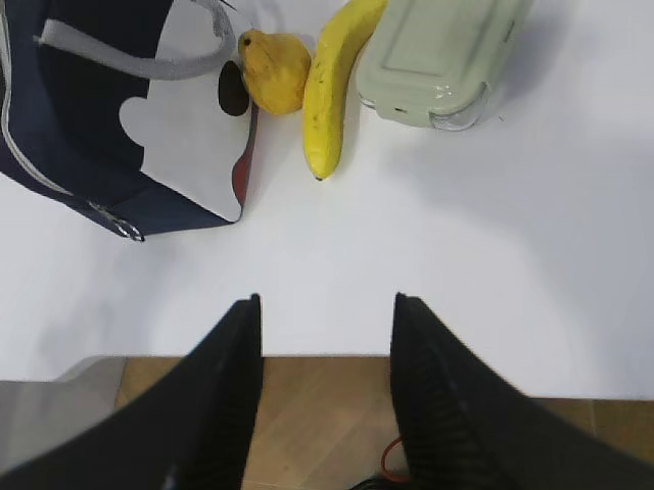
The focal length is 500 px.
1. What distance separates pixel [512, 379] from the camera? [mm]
About 321 mm from the camera.
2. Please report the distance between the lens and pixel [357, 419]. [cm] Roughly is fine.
Approximately 121 cm.
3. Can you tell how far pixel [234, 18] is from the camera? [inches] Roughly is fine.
The depth is 20 in.
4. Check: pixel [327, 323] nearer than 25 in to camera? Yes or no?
Yes
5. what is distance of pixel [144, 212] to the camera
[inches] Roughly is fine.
Close to 17 in.
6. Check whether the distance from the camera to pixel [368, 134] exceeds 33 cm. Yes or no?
Yes
